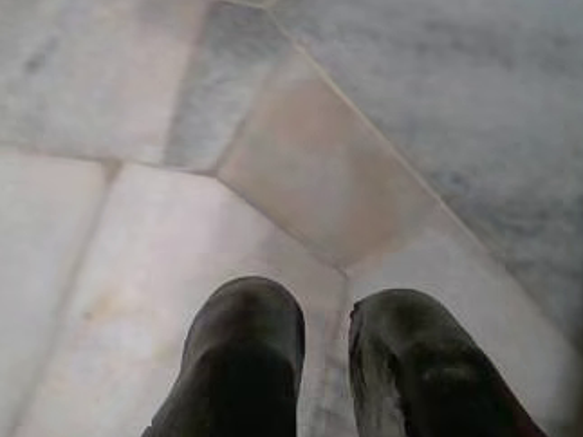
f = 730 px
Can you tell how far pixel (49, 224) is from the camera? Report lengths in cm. Close to 64.0 centimetres.
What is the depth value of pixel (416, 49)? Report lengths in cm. Pixel (416, 49) sits about 70.8 centimetres away.
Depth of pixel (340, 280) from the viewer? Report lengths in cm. Estimated at 66.1 centimetres.
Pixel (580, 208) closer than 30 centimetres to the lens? no
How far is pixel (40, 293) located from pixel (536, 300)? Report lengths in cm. Best guess: 45.1 centimetres.
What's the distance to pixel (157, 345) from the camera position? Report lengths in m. Estimated at 0.631 metres.
